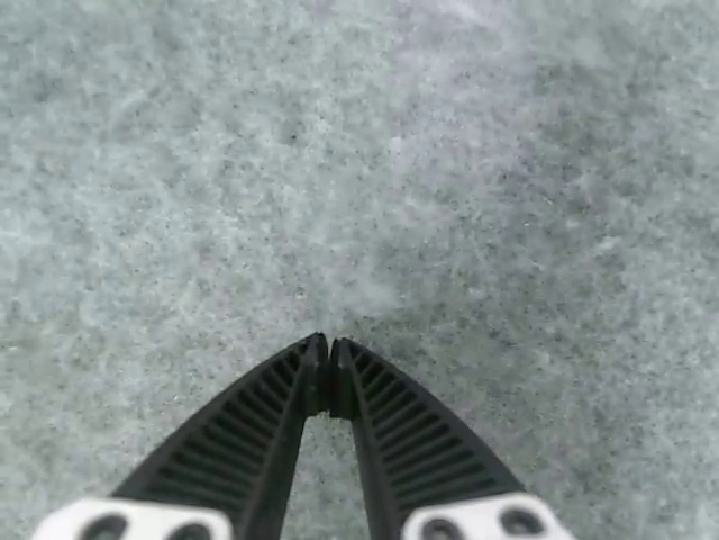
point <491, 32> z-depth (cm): 14.4
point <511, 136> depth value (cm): 14.1
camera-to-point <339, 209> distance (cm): 13.9
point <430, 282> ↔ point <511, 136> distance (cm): 4.7
